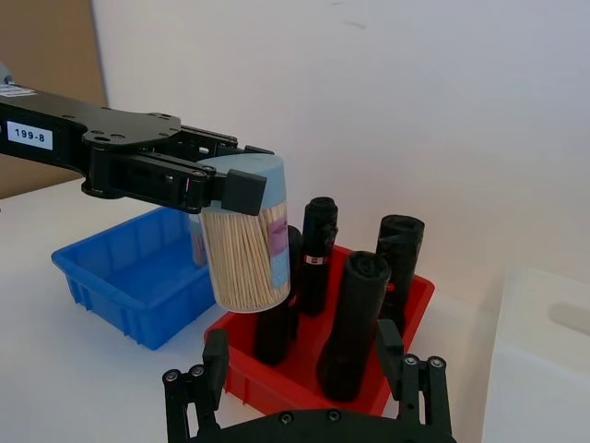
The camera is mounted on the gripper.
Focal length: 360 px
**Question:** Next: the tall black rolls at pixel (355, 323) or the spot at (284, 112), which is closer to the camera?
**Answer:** tall black rolls at pixel (355, 323)

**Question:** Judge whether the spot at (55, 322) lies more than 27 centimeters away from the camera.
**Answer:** yes

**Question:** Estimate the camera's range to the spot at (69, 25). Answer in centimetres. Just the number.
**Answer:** 71.7

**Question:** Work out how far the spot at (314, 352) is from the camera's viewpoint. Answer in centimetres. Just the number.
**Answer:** 43.7

